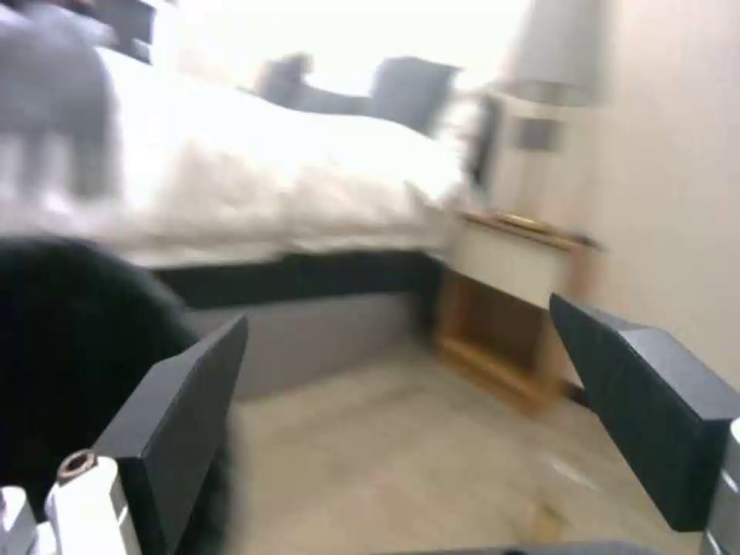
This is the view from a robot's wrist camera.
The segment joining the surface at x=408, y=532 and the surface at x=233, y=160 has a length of 0.65 m.
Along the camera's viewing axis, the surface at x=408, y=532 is 0.71 m out.
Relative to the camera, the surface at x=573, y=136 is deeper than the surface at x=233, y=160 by 0.63 m.
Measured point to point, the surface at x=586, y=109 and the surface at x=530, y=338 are 0.67 m apart.
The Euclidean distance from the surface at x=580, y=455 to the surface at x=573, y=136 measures 0.85 m.
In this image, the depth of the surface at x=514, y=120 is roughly 1.56 m.
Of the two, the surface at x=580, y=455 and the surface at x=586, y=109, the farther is the surface at x=586, y=109.
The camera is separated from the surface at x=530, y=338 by 1.48 m.
